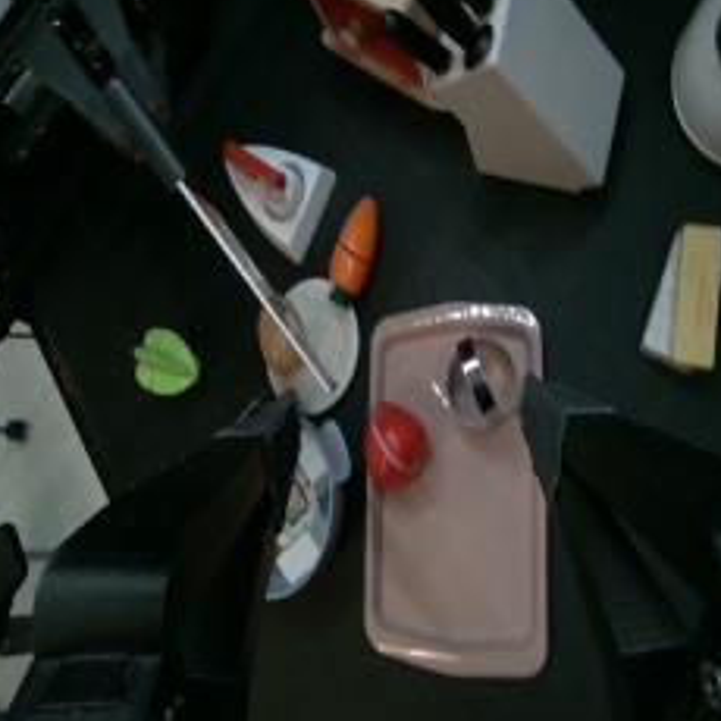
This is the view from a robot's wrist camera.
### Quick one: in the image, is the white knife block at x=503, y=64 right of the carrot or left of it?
right

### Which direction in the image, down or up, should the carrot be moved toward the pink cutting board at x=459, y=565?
down

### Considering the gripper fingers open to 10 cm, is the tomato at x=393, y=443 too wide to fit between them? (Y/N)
N

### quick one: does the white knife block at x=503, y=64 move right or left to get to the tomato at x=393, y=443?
left

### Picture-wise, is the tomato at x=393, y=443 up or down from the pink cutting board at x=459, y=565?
up

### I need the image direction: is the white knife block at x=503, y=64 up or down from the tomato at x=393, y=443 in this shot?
up

